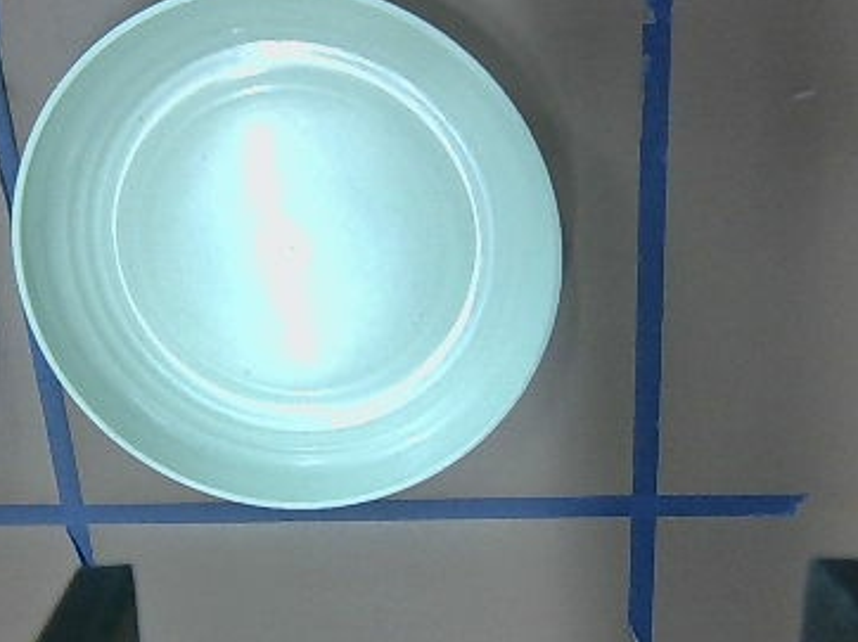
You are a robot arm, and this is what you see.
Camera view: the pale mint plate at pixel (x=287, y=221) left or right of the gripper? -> The pale mint plate at pixel (x=287, y=221)? left.
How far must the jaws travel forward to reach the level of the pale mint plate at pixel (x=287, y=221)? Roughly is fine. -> 26 cm more.
